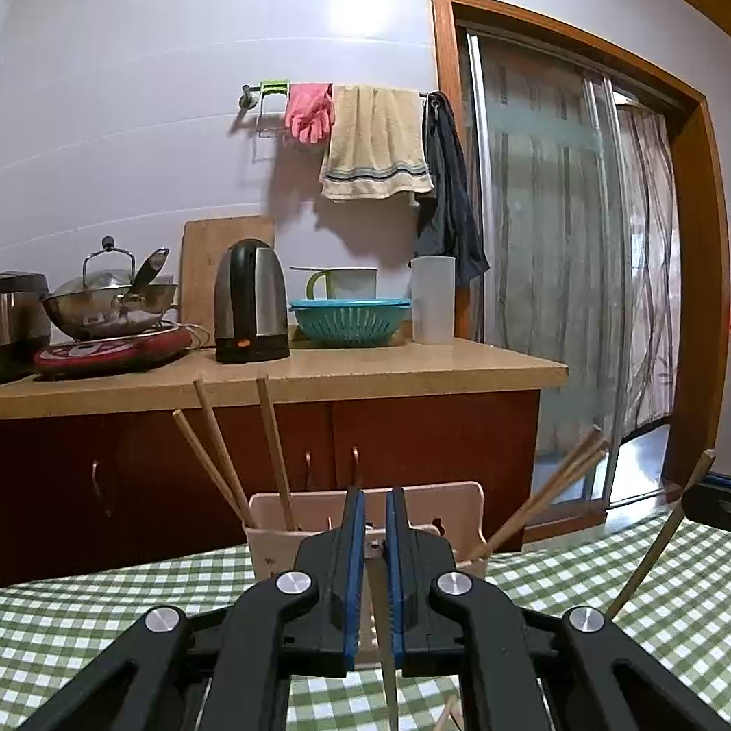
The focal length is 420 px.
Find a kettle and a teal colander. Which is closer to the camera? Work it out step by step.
Kettle: at (248, 300), depth ≈ 71.2 cm
Teal colander: at (328, 321), depth ≈ 90.1 cm
Compare the depths: 71.2 < 90.1
Closer: kettle
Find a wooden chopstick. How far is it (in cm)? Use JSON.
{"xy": [214, 470], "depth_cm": 25.2}
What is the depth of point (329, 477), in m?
0.658
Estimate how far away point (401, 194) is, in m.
1.118
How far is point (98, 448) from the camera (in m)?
0.570
